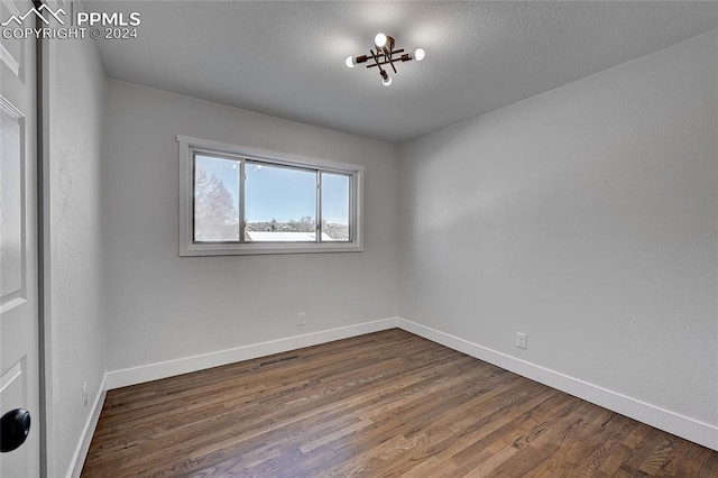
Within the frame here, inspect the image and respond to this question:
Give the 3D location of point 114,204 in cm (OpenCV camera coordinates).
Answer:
(-196, -28, 249)

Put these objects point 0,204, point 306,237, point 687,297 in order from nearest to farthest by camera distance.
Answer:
point 0,204
point 687,297
point 306,237

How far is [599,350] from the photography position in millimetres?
2324

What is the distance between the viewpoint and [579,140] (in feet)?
7.95

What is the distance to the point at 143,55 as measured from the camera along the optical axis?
2141mm

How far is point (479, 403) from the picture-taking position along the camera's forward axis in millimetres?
2336

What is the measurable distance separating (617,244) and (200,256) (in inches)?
133

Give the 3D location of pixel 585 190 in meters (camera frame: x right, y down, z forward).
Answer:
(1.75, -0.38, 2.39)

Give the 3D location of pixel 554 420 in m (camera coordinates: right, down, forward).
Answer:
(1.35, 1.25, 2.13)

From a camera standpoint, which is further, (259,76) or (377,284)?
(377,284)

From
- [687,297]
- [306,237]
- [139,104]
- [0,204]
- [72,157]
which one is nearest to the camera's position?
[0,204]

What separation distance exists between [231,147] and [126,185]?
0.93m

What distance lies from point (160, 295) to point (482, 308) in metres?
3.02

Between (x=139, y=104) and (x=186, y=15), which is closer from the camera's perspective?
(x=186, y=15)

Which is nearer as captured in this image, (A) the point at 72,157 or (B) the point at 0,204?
(B) the point at 0,204

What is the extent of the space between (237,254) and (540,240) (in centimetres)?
279

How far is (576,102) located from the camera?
2.45 metres

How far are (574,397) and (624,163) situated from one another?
71.1 inches

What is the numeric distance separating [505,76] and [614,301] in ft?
6.12

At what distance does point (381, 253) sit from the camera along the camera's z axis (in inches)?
161

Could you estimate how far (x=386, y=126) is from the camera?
352cm

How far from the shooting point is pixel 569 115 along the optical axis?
2.49m

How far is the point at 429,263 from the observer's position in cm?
377
